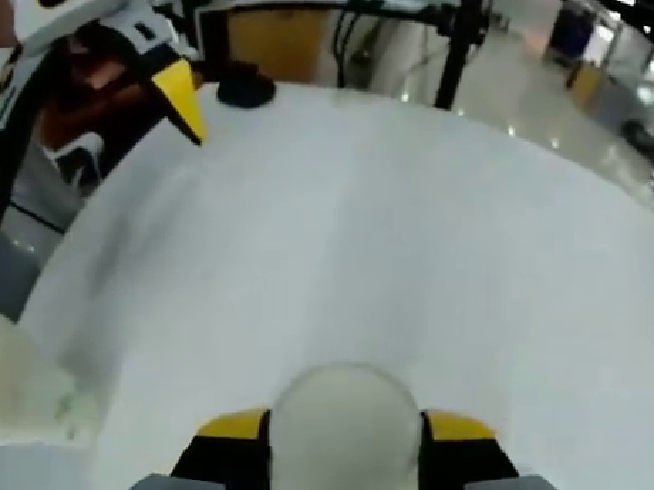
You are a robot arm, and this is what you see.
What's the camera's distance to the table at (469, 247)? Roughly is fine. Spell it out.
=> two hundred thirty-nine millimetres
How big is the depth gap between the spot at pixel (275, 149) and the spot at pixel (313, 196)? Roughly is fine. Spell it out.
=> forty-two millimetres
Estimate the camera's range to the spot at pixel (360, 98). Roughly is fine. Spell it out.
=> three hundred ninety-four millimetres
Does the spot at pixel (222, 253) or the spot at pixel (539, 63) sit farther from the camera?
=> the spot at pixel (539, 63)
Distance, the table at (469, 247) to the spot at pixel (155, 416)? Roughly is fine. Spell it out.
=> two hundred seventy-three millimetres
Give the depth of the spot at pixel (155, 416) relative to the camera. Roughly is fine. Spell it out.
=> one hundred forty-eight millimetres
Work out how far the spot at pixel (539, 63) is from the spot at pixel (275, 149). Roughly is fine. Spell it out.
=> five thousand seven hundred sixty-eight millimetres
